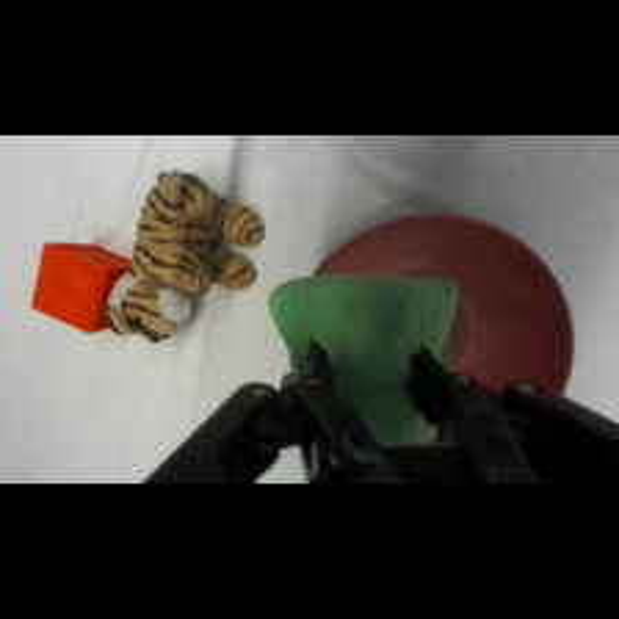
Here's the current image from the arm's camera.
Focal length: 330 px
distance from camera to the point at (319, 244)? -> approx. 10.9 inches
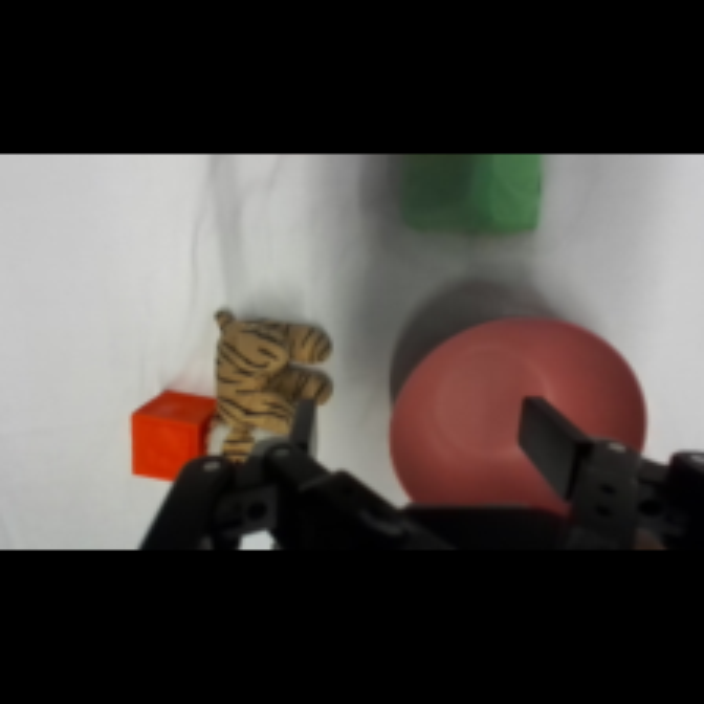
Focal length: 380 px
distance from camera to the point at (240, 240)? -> approx. 12.3 inches
